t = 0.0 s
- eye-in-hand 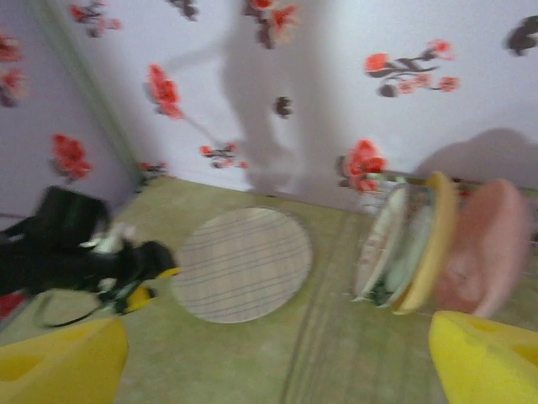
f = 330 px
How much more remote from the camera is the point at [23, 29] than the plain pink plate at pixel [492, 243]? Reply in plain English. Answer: Approximately 23.4 centimeters.
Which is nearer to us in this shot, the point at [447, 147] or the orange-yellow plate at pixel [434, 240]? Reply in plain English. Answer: It looks like the orange-yellow plate at pixel [434, 240] is nearer.
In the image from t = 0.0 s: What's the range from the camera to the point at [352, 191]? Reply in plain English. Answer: It's roughly 62.1 centimeters from the lens.
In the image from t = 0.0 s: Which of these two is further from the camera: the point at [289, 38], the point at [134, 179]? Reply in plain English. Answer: the point at [134, 179]
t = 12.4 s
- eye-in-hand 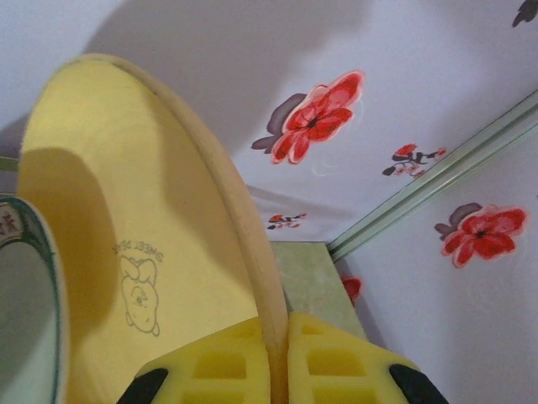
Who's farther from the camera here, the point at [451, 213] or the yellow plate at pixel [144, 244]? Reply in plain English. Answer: That would be the point at [451, 213].
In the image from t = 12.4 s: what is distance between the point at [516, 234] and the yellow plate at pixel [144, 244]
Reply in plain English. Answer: Roughly 48.1 centimeters in a straight line.
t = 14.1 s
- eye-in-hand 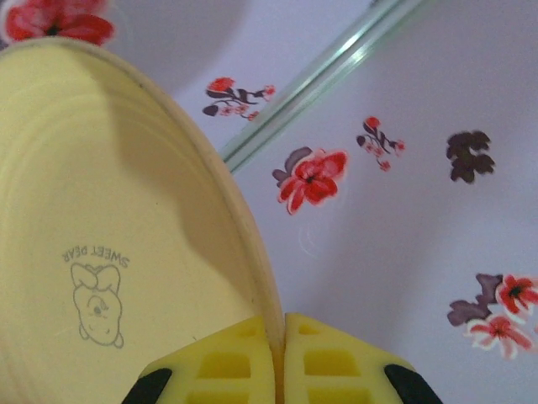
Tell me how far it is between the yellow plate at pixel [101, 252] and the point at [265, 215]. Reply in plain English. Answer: It's about 35.4 centimeters.
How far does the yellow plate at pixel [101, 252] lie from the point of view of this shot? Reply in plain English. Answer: I'd estimate 15.5 centimeters.
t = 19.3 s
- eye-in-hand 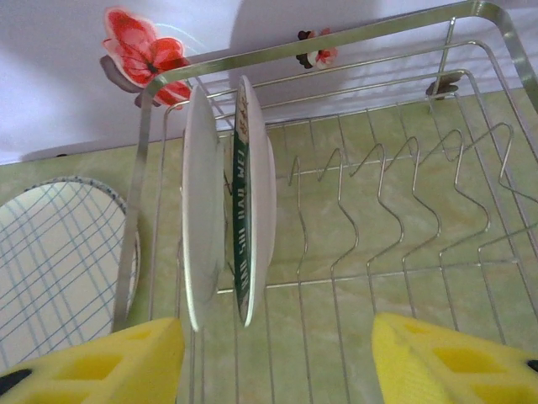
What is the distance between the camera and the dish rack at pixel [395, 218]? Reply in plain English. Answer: The camera is 31.9 centimeters from the dish rack at pixel [395, 218].
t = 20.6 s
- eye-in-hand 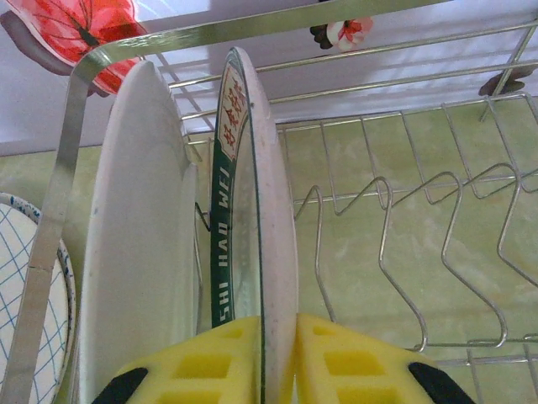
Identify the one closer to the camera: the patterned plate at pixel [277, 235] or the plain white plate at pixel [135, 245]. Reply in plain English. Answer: That's the patterned plate.
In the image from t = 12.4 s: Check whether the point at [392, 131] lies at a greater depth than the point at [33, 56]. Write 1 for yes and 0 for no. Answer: 1
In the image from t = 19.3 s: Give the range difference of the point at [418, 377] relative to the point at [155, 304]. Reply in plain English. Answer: Approximately -27.3 centimeters.
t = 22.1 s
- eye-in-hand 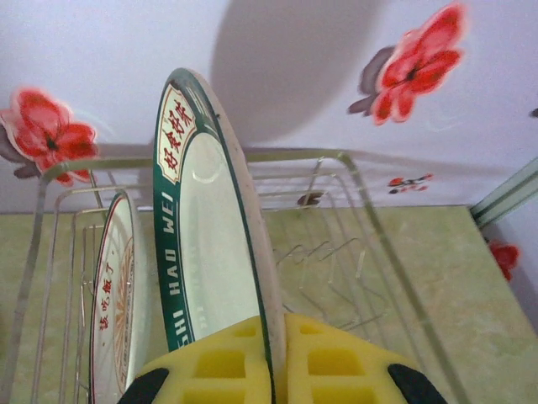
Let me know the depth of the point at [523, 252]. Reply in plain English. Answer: About 49.4 centimeters from the camera.
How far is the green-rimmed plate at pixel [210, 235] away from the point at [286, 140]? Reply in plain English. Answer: That's roughly 19.1 centimeters.
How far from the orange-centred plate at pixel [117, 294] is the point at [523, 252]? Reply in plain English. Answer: About 56.0 centimeters.
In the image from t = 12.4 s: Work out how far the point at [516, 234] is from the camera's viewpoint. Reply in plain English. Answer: Somewhere near 43.4 centimeters.
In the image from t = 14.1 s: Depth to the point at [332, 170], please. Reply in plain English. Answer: Its depth is about 44.0 centimeters.
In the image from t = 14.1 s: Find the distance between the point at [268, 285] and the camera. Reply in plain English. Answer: Its depth is about 7.4 centimeters.
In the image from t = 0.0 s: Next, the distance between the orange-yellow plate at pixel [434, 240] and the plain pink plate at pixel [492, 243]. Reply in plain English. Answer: Roughly 9.1 centimeters in a straight line.
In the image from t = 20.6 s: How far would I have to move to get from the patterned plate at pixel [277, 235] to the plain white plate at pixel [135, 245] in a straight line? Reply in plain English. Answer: They're about 4.5 centimeters apart.
